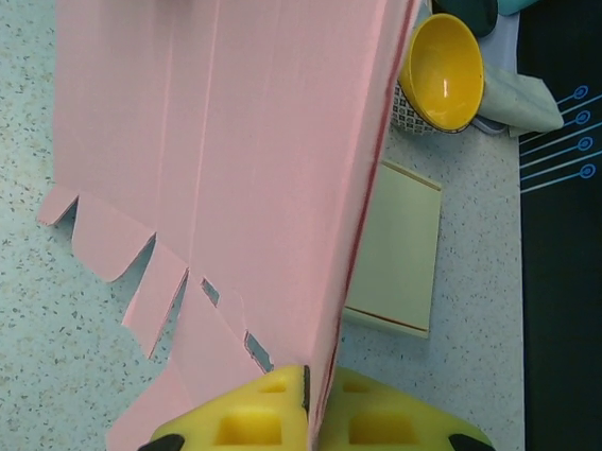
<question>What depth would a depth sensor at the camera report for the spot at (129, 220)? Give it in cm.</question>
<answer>roughly 22.8 centimeters</answer>
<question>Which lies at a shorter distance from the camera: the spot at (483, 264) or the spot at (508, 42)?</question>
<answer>the spot at (483, 264)</answer>
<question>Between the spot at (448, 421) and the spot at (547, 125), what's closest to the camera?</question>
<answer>the spot at (448, 421)</answer>
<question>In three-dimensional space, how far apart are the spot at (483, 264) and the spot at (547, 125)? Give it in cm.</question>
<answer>roughly 19.2 centimeters</answer>
